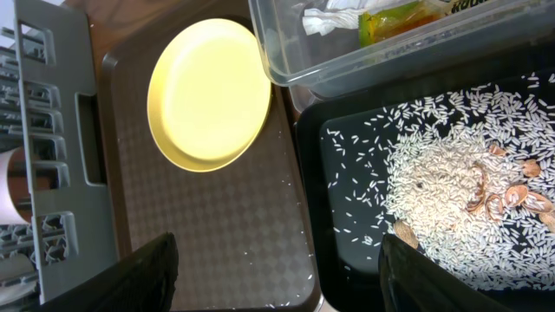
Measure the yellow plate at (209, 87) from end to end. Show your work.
Actual span: about 18.3 cm
Edge pixels: (208, 20), (208, 171)
Span in the image = 171 - 20 = 151 px
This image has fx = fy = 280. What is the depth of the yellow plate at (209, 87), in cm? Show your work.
Depth = focal length * actual span / span in the image = 280 * 18.3 / 151 = 33.9 cm
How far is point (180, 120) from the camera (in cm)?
37.4
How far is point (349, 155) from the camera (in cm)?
27.9
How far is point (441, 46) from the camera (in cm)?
20.3
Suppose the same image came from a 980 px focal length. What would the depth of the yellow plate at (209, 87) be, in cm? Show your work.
Depth = focal length * actual span / span in the image = 980 * 18.3 / 151 = 118.8 cm
